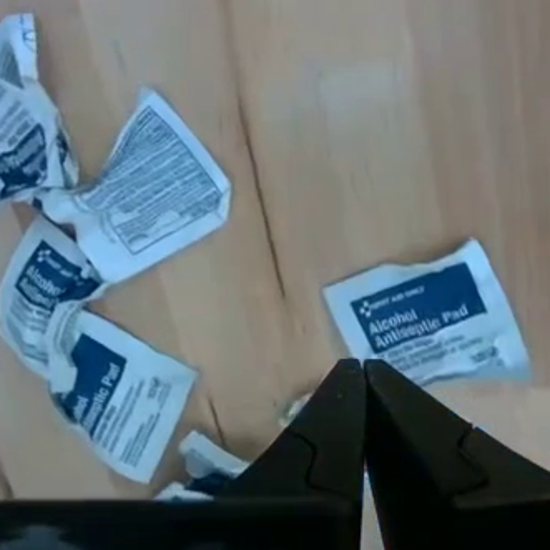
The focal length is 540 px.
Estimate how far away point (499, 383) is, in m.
0.166
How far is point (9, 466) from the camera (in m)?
0.208
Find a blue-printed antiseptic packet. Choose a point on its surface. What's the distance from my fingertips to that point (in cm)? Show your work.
Where the fingertips would meet: at (375, 385), depth ≈ 10.9 cm
Blue-printed antiseptic packet: at (429, 314), depth ≈ 16.3 cm
Forward = object depth − fingertip depth = 16.3 − 10.9 = 5.4 cm
Right of the fingertips ≈ 2.2 cm
Down from the fingertips ≈ -1.2 cm
Total distance = √(forward² + right² + down²) = √(5.4² + 2.2² + (-1.2)²) = 6.0 cm
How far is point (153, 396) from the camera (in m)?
0.182
